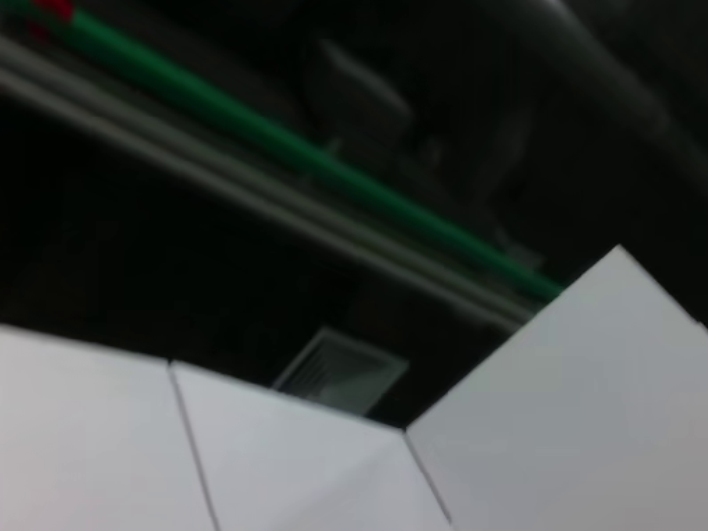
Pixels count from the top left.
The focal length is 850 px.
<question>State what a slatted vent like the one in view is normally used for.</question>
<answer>It is normally used to let air pass through while covering the opening.</answer>
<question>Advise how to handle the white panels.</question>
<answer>Gently, with clean hands, by the edges.</answer>
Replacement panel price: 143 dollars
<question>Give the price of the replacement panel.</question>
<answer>143 dollars</answer>
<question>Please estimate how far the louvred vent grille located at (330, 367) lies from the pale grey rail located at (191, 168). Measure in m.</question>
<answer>1.2</answer>
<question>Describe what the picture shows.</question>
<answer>A blurry, tilted view of smooth white panels in front of a dark space crossed by a long green pipe and pale grey rails, with a small slatted vent behind the panels.</answer>
